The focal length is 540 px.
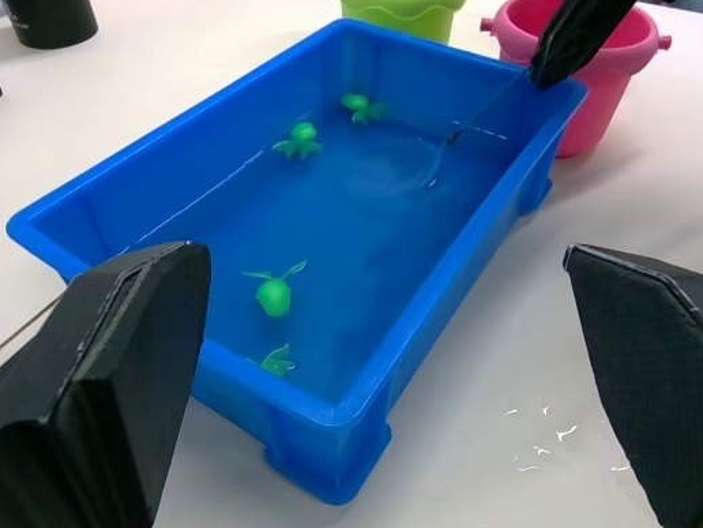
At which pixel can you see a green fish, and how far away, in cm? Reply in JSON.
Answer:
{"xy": [274, 294], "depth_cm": 26.6}

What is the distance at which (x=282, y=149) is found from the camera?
375 mm

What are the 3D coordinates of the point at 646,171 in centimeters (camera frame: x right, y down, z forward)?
(21.4, -6.8, 38.3)

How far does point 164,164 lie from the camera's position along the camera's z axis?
0.293 meters

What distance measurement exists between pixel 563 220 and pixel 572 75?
0.291 ft

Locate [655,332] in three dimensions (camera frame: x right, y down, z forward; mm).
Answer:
(42, 9, 72)

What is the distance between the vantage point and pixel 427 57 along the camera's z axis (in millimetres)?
371

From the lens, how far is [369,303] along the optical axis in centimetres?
27.4

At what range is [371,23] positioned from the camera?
1.284 feet

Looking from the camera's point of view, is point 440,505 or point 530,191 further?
point 530,191

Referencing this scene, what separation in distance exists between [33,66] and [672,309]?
1.949 feet

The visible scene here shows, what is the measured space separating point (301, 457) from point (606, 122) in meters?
0.318

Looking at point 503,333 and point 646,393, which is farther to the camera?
point 503,333

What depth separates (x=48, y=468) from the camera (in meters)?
0.056

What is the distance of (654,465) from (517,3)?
1.279 feet

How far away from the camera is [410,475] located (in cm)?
22.4

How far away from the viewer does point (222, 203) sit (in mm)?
329

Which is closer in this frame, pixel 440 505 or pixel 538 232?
pixel 440 505
